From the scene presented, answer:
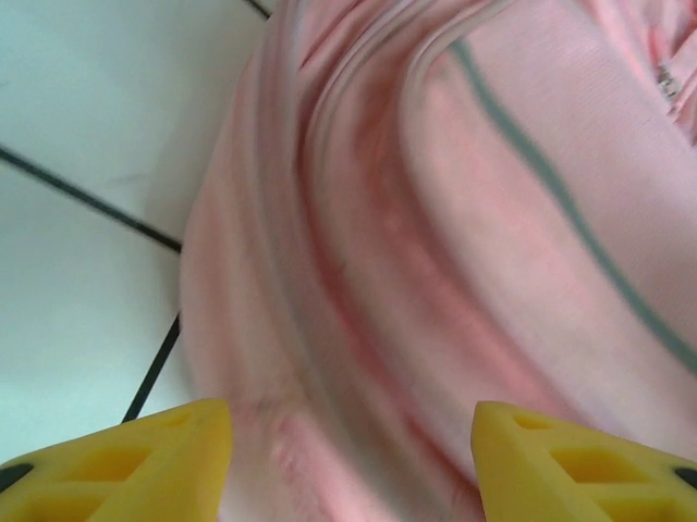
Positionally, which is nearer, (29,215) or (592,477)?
(592,477)

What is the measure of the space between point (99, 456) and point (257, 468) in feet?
0.249

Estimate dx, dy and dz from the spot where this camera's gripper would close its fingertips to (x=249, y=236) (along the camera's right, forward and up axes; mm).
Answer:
(-33, 47, 43)

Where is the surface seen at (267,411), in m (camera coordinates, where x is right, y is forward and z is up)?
(-0.025, 0.138, -0.048)

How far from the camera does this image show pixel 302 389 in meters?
0.138

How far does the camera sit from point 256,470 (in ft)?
0.451

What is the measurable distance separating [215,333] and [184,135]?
7.1 cm

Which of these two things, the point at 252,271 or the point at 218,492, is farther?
the point at 252,271

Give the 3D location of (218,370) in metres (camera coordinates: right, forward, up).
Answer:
(-0.042, 0.143, -0.035)

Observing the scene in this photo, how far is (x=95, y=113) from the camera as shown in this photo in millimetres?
136

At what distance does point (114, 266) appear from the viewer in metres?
0.139

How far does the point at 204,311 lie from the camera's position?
0.145 m

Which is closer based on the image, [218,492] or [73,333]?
[218,492]

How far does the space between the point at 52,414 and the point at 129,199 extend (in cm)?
7.0

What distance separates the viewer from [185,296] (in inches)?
5.78

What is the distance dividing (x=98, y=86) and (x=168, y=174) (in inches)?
1.33

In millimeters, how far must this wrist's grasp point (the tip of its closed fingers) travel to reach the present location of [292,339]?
49

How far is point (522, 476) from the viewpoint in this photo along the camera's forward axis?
0.069 m

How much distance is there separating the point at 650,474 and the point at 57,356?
0.148m

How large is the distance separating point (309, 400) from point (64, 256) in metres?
0.088

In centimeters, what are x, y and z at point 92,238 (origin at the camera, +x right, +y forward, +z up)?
(-8.0, 13.5, 0.8)

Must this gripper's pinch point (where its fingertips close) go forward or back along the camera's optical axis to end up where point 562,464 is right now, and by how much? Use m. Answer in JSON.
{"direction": "back", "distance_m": 0.024}

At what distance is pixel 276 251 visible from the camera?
139 mm

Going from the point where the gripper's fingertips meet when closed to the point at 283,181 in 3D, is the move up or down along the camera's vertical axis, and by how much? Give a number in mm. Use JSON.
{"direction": "up", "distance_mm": 61}

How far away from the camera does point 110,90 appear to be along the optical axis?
13.9cm
